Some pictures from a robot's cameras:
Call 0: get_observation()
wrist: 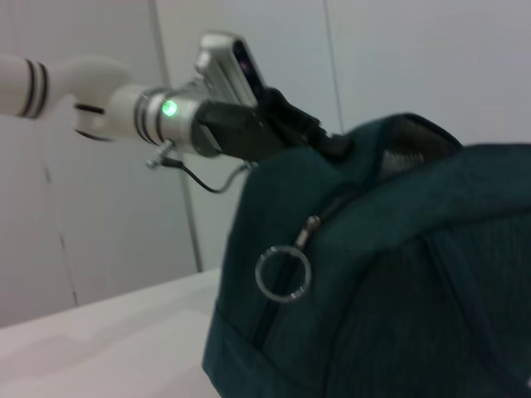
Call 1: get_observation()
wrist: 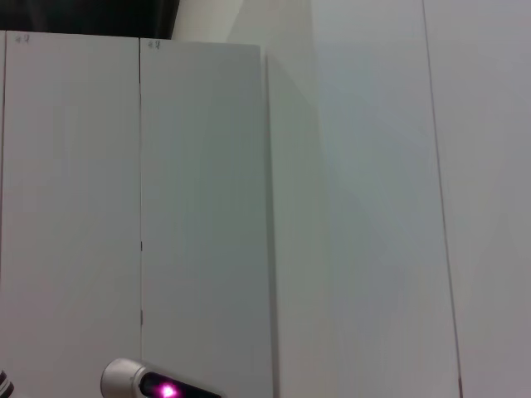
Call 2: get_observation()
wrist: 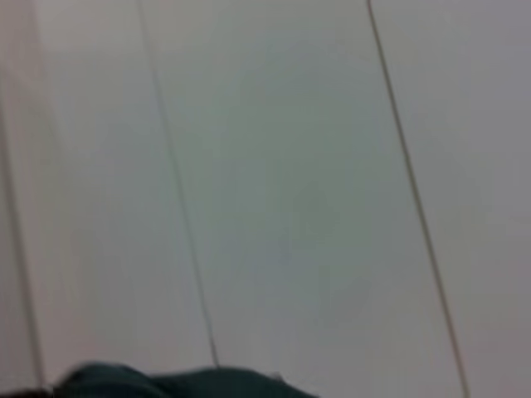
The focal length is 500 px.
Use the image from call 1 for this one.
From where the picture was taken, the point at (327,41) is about 1.055 meters away.
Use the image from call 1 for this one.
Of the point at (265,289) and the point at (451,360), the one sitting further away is the point at (265,289).
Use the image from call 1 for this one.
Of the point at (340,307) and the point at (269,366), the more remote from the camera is the point at (269,366).
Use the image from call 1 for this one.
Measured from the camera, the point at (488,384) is 0.620 meters away.
